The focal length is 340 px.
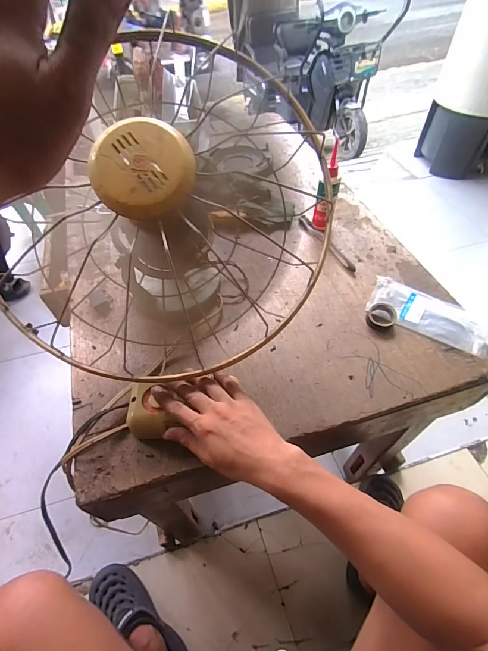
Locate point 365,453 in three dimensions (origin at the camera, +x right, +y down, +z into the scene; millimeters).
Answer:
(309, 330, 850)

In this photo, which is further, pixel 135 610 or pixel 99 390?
pixel 135 610

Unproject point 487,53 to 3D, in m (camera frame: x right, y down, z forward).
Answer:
(1.120, -1.241, 1.703)

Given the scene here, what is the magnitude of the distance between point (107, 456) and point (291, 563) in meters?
0.578

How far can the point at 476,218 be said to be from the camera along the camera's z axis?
185.8cm

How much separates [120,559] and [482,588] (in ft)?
3.121

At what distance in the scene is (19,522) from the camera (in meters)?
0.968

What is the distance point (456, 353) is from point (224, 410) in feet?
1.270

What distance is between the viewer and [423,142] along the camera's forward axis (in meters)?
2.205

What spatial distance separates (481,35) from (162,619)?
2.542 m

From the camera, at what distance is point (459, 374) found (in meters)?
0.503

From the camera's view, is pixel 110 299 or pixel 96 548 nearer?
pixel 110 299

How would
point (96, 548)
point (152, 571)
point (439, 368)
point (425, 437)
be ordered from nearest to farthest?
point (439, 368)
point (152, 571)
point (96, 548)
point (425, 437)

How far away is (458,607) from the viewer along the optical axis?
267mm

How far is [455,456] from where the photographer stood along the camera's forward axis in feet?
2.953

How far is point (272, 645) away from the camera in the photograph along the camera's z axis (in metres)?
0.661

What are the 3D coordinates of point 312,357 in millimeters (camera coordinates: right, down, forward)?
(105, 52, 525)

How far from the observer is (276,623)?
2.238 feet

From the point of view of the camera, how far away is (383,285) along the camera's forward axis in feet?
2.007

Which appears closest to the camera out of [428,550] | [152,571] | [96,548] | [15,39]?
[15,39]

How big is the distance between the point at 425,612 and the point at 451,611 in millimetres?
23

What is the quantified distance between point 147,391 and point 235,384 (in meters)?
0.119
